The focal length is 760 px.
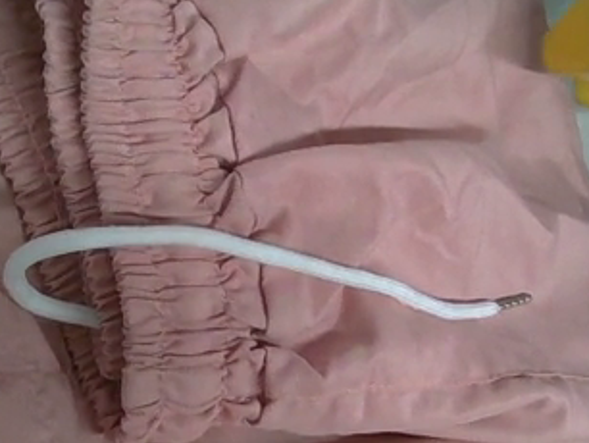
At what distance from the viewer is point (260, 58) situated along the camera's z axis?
0.215m

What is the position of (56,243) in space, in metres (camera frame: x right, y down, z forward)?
(-0.052, 0.005, 0.166)

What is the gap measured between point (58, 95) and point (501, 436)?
6.34 inches

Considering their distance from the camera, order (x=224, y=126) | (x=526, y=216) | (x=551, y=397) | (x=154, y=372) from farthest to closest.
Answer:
(x=526, y=216)
(x=551, y=397)
(x=224, y=126)
(x=154, y=372)

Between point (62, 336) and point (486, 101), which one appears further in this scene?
point (486, 101)

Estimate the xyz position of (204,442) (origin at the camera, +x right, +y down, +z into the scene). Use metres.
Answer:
(-0.023, 0.057, 0.190)

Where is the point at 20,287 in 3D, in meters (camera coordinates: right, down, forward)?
(-0.062, 0.015, 0.168)

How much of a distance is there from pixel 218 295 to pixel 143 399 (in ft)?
0.101

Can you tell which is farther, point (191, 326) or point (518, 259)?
point (518, 259)

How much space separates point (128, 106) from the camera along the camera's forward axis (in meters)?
0.183

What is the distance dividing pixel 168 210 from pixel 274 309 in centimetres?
3.8

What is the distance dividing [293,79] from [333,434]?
0.329 ft

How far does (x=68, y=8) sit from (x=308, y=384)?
0.109 meters

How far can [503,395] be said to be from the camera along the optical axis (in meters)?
0.228

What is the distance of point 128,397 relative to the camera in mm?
167

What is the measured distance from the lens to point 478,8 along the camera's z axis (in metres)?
0.290

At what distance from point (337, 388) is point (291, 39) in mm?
99

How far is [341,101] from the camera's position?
0.234m

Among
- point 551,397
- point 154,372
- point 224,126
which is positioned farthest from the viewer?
point 551,397

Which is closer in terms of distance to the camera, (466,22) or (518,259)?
(518,259)

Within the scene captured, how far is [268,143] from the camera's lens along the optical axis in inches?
8.23

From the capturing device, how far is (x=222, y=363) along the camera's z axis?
0.589 feet

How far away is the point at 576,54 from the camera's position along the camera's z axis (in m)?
0.284
